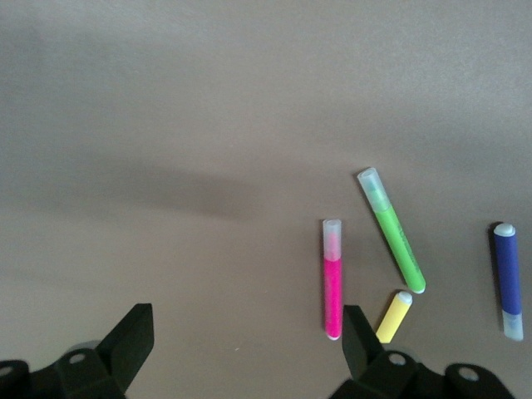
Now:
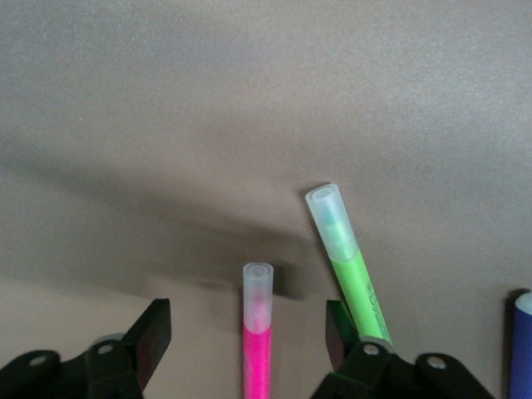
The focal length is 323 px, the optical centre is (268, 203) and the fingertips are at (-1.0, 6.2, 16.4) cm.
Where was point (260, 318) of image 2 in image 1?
[334, 251]
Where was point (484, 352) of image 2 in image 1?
[479, 268]
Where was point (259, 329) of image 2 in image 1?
[334, 258]
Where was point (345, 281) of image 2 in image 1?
[383, 223]
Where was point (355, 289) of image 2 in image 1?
[390, 229]
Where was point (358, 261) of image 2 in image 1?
[391, 211]
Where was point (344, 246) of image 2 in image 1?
[382, 202]
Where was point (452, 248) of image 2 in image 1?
[449, 200]
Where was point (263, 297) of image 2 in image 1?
[336, 238]
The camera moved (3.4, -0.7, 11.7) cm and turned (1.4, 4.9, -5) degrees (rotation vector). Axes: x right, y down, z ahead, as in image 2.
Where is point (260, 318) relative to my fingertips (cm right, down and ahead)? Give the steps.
In image 1: (334, 251)
Lens distortion: small
With the camera's turn undone = (334, 251) rotated by (-1.4, -4.9, 5) degrees = (301, 263)
Shift in y = 263 - 318 = -55 px
Pixels from centre = 263 - 203 = 60 px
Depth = (focal length * move down - pixels from centre * move ahead) / shift = (323 * (-0.7) - 60 * 11.7) / (-55) = (-226.1 - 702) / (-55) = -928.1 / (-55) = 16.9 cm
Right of the camera = (x - centre x) * depth / focal length = (260 - 268) * 16.9 / 323 = -0.4 cm
Down from the camera = (y - centre y) * depth / focal length = (318 - 203) * 16.9 / 323 = 6.0 cm
From the fingertips = (right, down, depth) - fingertips = (-0.4, 6.0, 16.9) - (-1.0, 6.2, 16.4) = (0.6, -0.2, 0.5) cm
Between the fingers? yes
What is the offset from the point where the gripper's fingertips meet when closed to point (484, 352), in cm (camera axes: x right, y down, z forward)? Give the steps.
In image 1: (479, 268)
Lens distortion: small
With the camera's turn undone = (479, 268) rotated by (-1.4, -4.9, 5) degrees = (436, 289)
Shift in y = 289 - 352 = -63 px
Pixels from centre = 289 - 203 = 86 px
Depth = (focal length * move down - pixels from centre * move ahead) / shift = (323 * (-0.7) - 86 * 11.7) / (-63) = (-226.1 - 1006.2) / (-63) = -1232.3 / (-63) = 19.6 cm
Right of the camera ~ 13.2 cm
Down from the camera ~ 9.2 cm
From the fingertips = (right, down, depth) - fingertips = (13.2, 9.2, 19.6) - (-1.0, 6.2, 16.4) = (14.2, 3.0, 3.2) cm
Between the fingers? no
